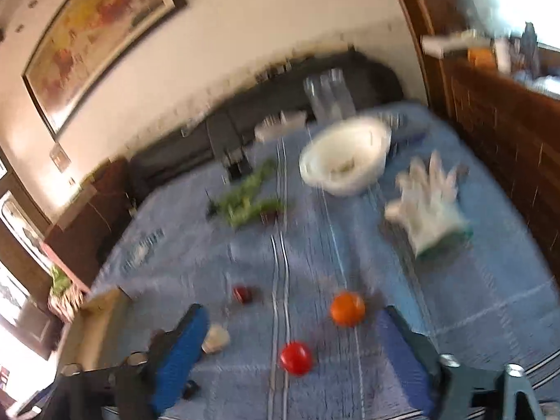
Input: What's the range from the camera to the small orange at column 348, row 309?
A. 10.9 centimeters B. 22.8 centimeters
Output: B. 22.8 centimeters
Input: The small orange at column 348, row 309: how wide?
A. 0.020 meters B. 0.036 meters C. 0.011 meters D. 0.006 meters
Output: B. 0.036 meters
